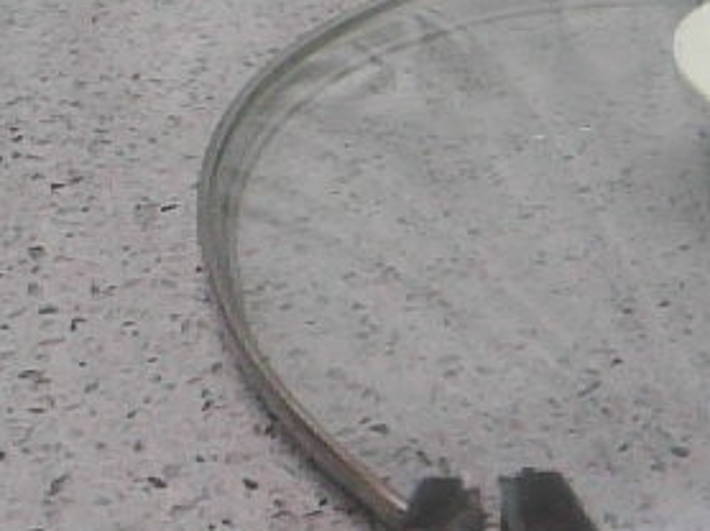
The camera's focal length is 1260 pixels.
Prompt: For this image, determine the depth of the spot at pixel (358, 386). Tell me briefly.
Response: I'd estimate 8.0 inches.

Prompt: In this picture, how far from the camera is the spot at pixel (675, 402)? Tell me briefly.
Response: Roughly 7.9 inches.

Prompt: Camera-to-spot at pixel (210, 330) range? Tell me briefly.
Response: About 8.5 inches.

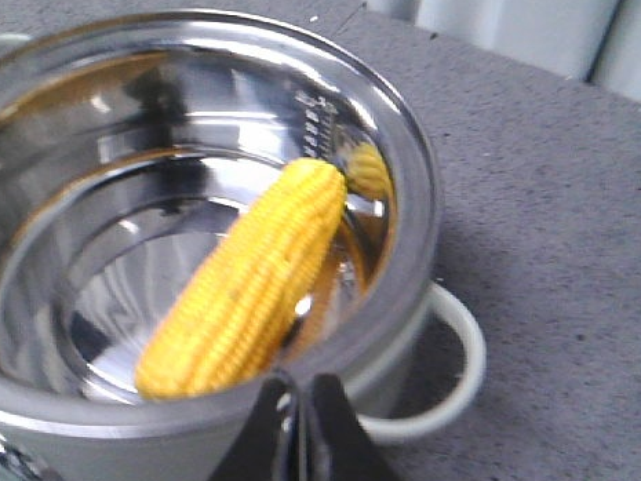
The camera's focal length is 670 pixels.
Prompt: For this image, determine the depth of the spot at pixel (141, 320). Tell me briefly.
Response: I'd estimate 14.5 inches.

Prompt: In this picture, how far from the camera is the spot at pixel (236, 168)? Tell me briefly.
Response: Roughly 16.0 inches.

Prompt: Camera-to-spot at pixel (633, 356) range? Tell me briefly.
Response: About 15.6 inches.

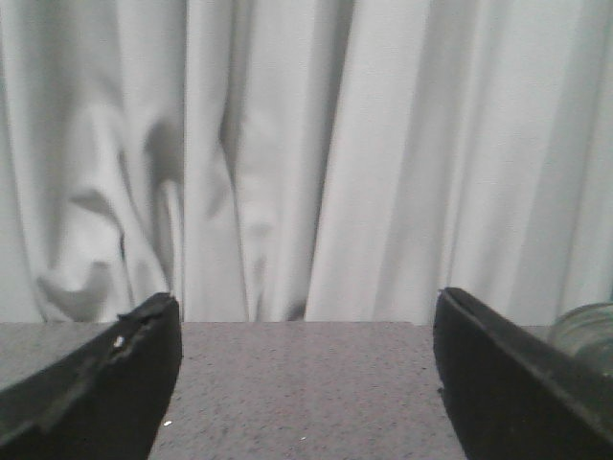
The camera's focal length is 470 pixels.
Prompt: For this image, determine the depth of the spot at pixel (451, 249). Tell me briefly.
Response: I'd estimate 23.9 inches.

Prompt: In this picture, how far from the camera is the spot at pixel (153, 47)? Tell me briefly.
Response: Roughly 19.7 inches.

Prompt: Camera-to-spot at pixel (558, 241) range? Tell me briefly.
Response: About 23.2 inches.

